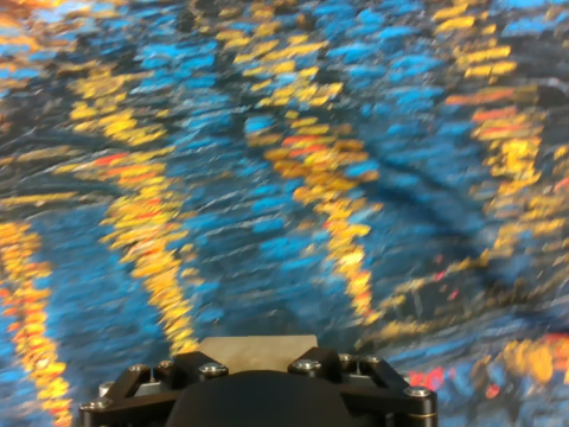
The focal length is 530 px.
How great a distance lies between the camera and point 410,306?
1.324 feet

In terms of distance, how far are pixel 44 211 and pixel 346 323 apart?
0.247 m

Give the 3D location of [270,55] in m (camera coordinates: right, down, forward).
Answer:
(-0.010, -0.117, 0.399)

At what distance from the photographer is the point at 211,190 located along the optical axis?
404 mm

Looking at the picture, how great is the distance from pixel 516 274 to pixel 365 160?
0.137 m

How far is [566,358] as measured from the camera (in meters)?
0.402

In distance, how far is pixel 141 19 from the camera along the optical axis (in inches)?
15.73

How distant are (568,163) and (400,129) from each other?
12.2 centimetres

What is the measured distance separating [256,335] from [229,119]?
0.164m

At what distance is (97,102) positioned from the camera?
401mm

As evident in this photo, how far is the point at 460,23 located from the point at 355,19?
2.97 inches

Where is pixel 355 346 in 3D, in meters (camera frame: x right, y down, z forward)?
(0.053, 0.101, 0.405)

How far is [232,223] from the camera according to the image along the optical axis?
1.327 ft

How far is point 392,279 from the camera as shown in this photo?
0.403m

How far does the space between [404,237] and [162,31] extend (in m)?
0.237

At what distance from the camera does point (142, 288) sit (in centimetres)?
40.7

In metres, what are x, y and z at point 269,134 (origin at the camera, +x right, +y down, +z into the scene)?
(-0.011, -0.059, 0.398)

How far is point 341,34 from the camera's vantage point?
39.7 centimetres
